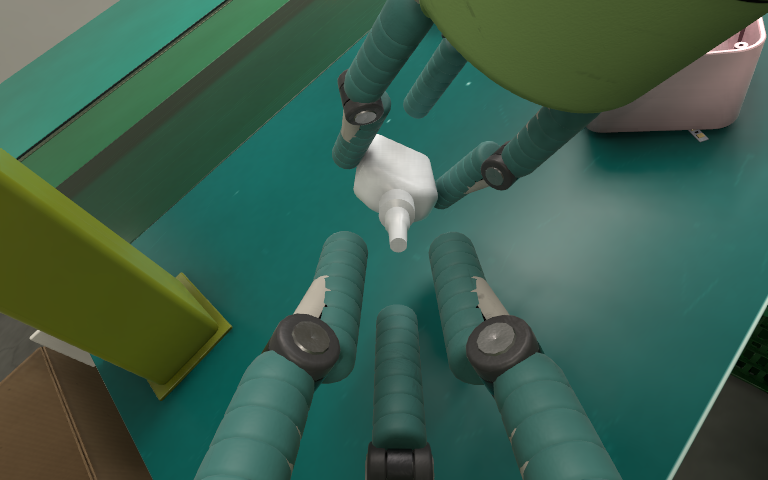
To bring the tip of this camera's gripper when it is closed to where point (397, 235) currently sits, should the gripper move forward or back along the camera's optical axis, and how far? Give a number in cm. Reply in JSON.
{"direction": "forward", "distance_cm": 2.4}

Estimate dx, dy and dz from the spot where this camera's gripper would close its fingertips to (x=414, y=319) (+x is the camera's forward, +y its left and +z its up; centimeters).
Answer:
(1.4, -0.6, -0.9)

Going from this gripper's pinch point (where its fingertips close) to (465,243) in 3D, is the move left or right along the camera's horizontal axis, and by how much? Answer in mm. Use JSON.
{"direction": "right", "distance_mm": 19}

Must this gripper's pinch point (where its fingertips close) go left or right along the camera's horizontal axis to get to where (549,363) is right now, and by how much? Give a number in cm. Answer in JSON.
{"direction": "right", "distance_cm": 2.6}

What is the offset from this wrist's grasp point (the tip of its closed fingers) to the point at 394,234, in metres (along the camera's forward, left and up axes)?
(0.025, 0.001, 0.019)

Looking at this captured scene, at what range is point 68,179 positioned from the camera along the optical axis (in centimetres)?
49.5

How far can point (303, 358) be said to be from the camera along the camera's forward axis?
0.08 meters

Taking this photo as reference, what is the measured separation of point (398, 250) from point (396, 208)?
0.02 metres

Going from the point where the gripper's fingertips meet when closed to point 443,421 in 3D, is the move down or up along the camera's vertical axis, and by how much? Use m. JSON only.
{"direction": "down", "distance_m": 0.070}

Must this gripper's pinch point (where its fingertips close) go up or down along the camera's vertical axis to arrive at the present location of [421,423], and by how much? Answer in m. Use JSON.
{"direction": "down", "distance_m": 0.030}

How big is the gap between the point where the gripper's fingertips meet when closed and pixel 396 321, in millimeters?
12

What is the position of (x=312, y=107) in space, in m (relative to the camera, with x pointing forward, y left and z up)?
(0.413, 0.068, 0.126)

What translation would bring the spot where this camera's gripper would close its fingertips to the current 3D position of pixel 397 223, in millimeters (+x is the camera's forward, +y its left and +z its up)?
(30, -1, 23)

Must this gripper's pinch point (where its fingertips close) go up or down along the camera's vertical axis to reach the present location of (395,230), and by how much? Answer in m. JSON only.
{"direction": "up", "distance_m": 0.020}

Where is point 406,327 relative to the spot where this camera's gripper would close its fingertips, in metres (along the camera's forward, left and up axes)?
(0.007, -0.003, -0.010)

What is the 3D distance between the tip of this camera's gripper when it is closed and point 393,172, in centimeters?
6.9

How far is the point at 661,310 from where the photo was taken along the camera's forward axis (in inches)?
8.09

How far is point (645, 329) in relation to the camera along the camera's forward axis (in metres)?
0.20
